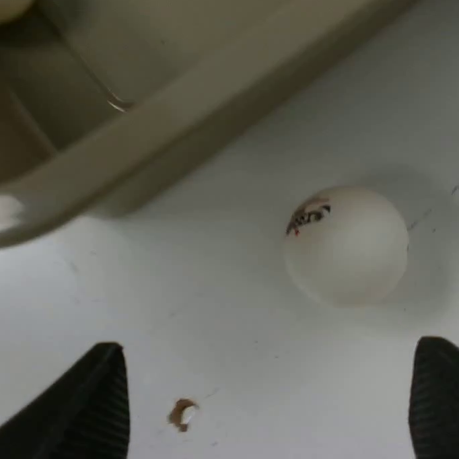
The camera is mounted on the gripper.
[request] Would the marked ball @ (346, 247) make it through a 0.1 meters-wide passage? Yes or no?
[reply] yes
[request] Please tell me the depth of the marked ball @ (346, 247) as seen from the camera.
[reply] I'd estimate 19.3 centimeters.
